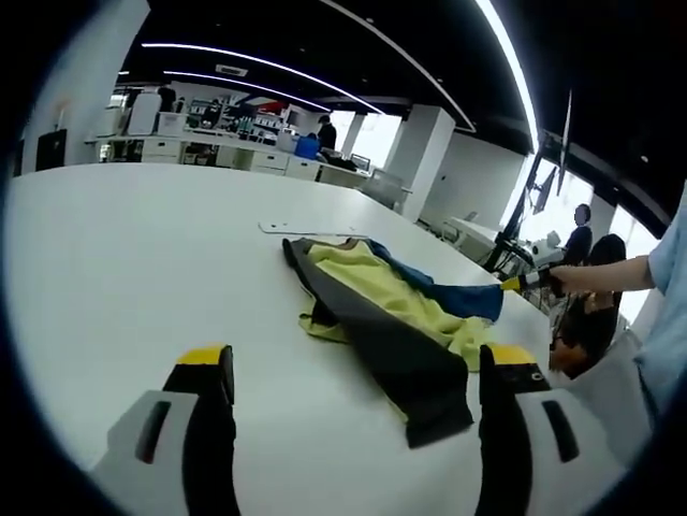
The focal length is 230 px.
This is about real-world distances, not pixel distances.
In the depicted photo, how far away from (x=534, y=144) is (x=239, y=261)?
455.9 cm

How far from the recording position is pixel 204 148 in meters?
3.460

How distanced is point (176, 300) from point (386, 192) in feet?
9.742

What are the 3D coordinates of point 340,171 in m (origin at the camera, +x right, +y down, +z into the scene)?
(-0.169, -1.066, 2.822)

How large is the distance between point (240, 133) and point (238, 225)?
228.27 inches

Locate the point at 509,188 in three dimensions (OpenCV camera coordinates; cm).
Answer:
(322.3, -134.0, 375.7)

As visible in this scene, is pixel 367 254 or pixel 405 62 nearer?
pixel 367 254

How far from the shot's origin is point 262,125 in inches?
191.79

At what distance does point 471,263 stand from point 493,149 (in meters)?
4.597

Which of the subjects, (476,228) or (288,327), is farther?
(476,228)

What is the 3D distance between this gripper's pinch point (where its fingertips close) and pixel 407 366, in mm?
109

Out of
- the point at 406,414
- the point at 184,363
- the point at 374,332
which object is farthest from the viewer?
the point at 374,332

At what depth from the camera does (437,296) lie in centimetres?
39.6

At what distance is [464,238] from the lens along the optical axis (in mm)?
2476

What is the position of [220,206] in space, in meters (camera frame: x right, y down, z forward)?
(-0.317, -0.111, 0.466)

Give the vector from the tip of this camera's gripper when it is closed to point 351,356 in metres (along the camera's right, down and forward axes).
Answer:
(0.000, 0.064, 0.110)

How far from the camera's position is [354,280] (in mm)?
378

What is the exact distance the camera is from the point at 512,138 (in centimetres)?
328.1

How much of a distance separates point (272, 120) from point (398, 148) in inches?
135.08

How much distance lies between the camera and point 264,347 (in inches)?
7.99

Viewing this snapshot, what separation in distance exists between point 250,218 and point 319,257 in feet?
0.656

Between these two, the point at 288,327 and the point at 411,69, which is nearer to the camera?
the point at 288,327

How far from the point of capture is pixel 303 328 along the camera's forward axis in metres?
0.247

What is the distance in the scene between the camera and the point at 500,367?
0.073 m

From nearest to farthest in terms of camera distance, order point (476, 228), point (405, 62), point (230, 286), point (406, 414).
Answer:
point (406, 414) → point (230, 286) → point (476, 228) → point (405, 62)

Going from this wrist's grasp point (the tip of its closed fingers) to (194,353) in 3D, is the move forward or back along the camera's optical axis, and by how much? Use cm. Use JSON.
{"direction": "back", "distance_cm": 4.2}

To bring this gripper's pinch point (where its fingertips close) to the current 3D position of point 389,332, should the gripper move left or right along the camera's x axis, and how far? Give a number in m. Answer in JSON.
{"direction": "right", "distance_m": 0.040}
